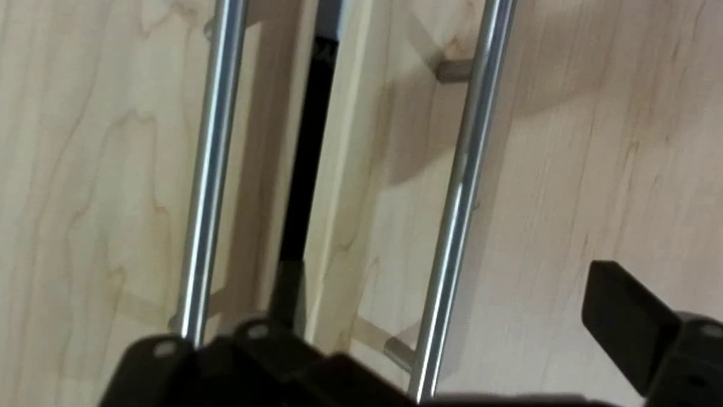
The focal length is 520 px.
Is it pixel (624, 336) or pixel (427, 374) that's closer to the camera? -> Pixel (624, 336) is closer to the camera.
Of pixel (712, 158) and pixel (576, 266), which one is farther from the camera? -> Pixel (712, 158) is more distant.
I'd like to know the distance between pixel (553, 278) and pixel (84, 159). -> Around 9.5 in.
So which is further, pixel (386, 104) or pixel (553, 278)? -> Pixel (553, 278) lies farther out.
Give the depth of pixel (84, 159) relative to the camera. -> That's 7.7 in.
